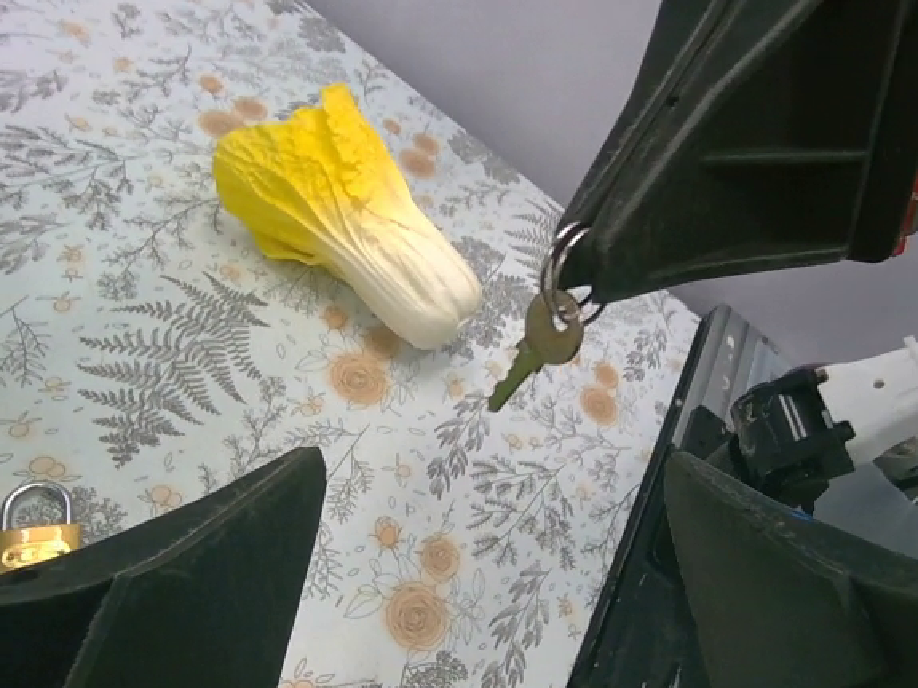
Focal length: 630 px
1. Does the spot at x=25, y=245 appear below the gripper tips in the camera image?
nope
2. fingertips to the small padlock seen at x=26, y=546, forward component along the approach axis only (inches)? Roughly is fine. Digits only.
2
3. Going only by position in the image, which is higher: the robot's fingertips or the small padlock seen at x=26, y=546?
the robot's fingertips
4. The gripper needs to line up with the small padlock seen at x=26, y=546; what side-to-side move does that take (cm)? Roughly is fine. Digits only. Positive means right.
-23
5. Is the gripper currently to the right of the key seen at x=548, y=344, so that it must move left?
nope
